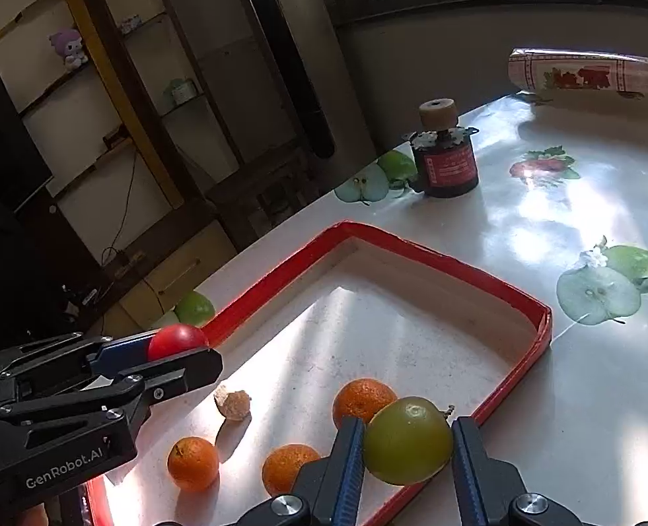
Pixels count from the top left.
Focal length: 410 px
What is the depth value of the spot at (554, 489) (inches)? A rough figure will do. 6
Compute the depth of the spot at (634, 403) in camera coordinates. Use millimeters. 159
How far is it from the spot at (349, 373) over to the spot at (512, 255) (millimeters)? 151
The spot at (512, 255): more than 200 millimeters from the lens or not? Yes.
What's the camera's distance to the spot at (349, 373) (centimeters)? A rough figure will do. 26
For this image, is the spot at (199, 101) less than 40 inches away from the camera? No.
